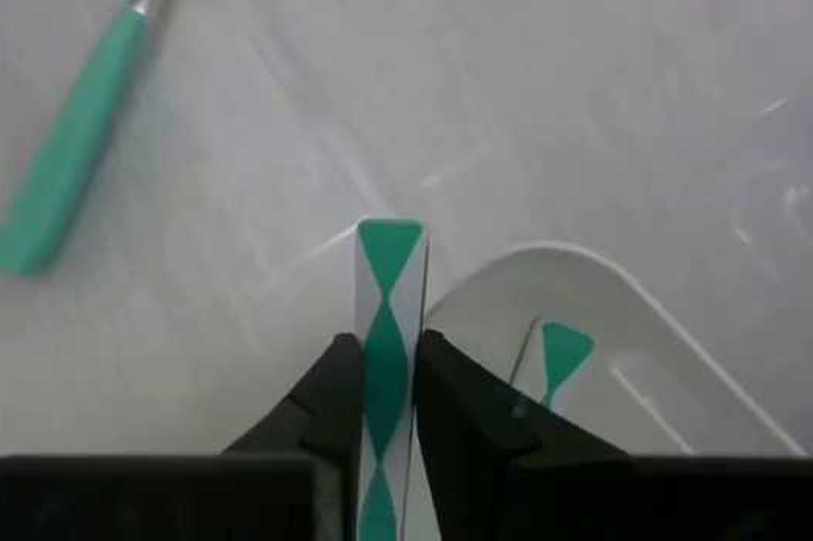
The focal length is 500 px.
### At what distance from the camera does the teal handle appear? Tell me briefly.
0.176 m, roughly.

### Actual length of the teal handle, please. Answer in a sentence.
My estimate is 0.110 m.

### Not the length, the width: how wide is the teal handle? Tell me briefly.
0.019 m or so.

